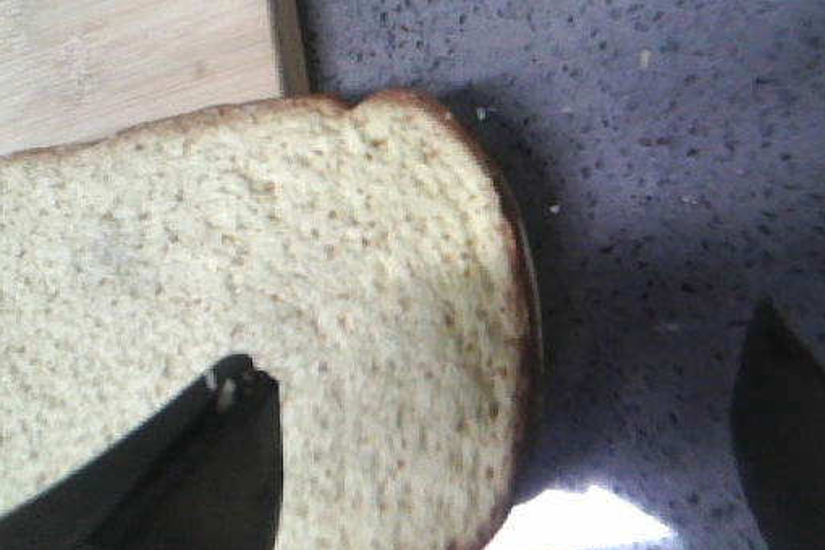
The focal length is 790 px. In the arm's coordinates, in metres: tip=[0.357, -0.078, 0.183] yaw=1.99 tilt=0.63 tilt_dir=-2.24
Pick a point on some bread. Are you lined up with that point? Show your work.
Bread: pixel (266, 258)
Going straight down, the gripper lands at: (610, 380)
Gap right in the image ≈ -0.074 m
Gap up in the image ≈ 0.031 m
Image right, in the arm's axes = (cos(yaw), sin(yaw)) = (cos(1.99), sin(1.99)) = (-0.407, 0.913)
Image up, in the arm's axes = (-sin(yaw), cos(yaw)) = (-0.913, -0.407)
Move = gap right * image right + gap up * image up = -0.074 * (-0.407, 0.913) + 0.031 * (-0.913, -0.407) = (0.002, -0.080) m
Target = tip + move = (0.357, -0.078) + (0.002, -0.080) = (0.359, -0.158) m
Distance to move = sqrt(0.002^2 + (-0.080)^2) = 0.080 m
Lined up (within 0.02 m)? 0.080 >= 0.02, so no
